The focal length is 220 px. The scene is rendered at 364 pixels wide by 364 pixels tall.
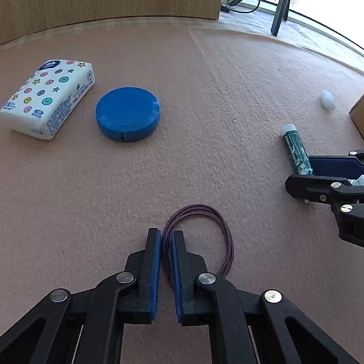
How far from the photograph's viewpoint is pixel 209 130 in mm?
171

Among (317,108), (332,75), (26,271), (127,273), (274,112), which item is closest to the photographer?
(127,273)

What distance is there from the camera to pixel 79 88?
0.495ft

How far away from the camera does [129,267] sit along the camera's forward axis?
3.53 inches

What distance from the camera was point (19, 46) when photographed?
20.0cm

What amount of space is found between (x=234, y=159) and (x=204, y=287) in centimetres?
10.9

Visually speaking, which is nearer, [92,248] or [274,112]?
[92,248]

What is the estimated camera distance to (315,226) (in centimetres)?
15.0

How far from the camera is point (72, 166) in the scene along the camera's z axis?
138 mm

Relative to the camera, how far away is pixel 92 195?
132mm

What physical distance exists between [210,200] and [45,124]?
0.128 meters

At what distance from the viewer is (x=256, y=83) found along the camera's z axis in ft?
0.704

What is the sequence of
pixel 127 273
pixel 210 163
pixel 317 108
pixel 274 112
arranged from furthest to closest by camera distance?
pixel 317 108, pixel 274 112, pixel 210 163, pixel 127 273

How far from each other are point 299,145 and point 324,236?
0.081 m

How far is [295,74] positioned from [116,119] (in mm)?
258

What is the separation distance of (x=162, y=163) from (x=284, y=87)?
18.8 cm

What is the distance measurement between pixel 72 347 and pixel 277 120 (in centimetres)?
22.7

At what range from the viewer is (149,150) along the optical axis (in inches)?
6.05

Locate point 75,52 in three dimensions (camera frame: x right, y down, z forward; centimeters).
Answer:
(-12.3, -15.3, 19.7)

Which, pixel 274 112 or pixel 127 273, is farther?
pixel 274 112

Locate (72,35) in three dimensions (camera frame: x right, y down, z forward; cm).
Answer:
(-14.7, -20.4, 21.8)

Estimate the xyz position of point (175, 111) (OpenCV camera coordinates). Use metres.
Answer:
(-0.005, -0.060, 0.175)

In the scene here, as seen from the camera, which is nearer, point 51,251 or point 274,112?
point 51,251
